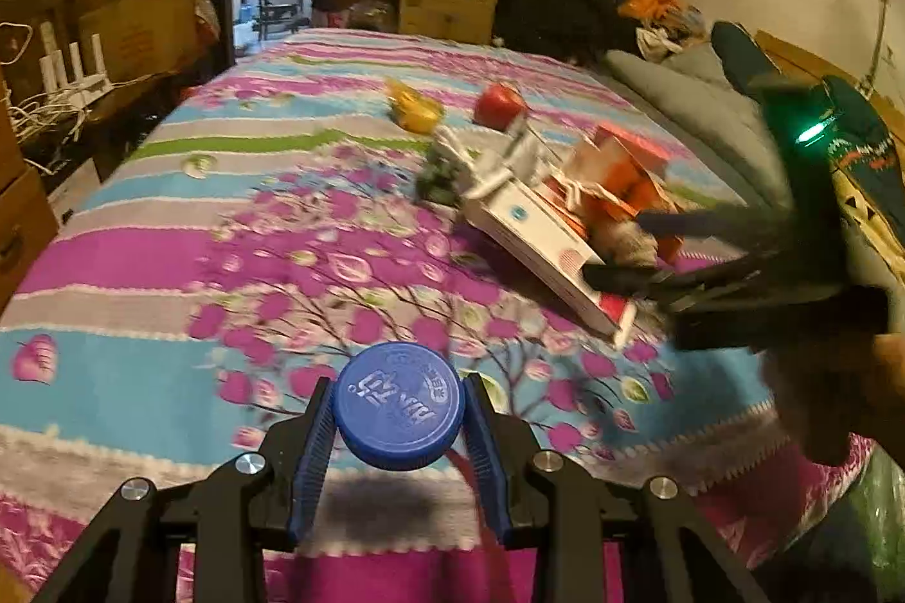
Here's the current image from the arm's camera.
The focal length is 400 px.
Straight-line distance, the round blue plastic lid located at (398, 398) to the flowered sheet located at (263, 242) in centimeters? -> 20.1 centimetres
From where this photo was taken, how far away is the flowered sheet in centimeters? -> 26.9 centimetres
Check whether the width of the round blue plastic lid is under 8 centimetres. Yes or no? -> yes
